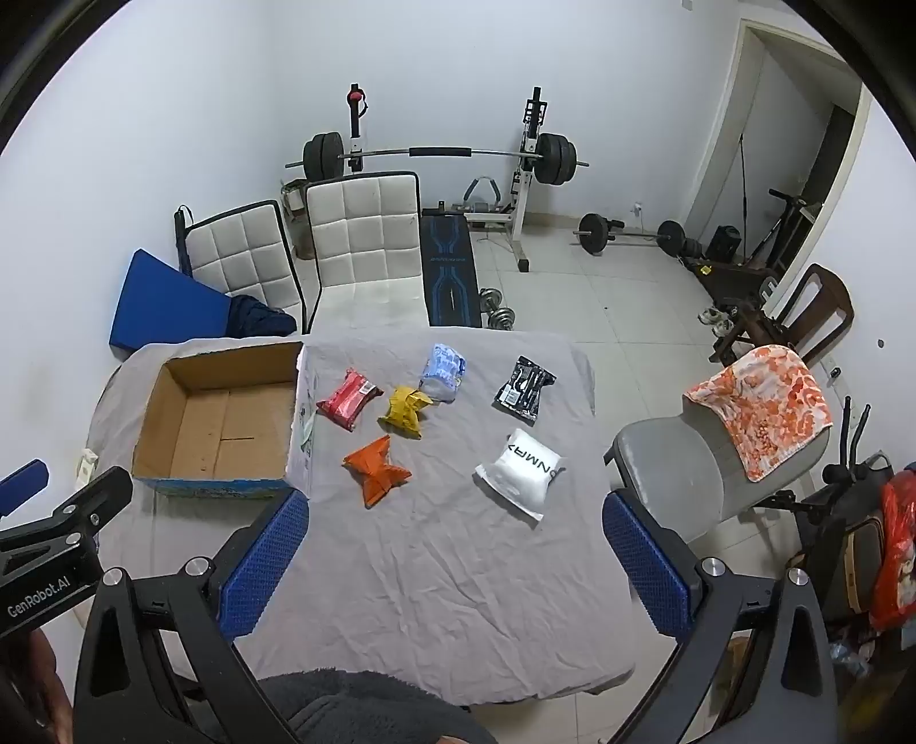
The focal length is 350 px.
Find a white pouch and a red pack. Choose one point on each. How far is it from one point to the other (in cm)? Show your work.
White pouch: at (522, 474), depth: about 53.1 cm
Red pack: at (358, 391), depth: about 62.6 cm
Offset in the image plane: about 31.1 cm
Depth offset = 62.6 - 53.1 = 9.5 cm
Distance = sqrt(offset in the image plane^2 + depth offset^2) = sqrt(31.1^2 + 9.5^2) = 32.5 cm
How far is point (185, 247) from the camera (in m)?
0.89
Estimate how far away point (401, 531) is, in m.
0.51
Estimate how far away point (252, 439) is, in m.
0.58
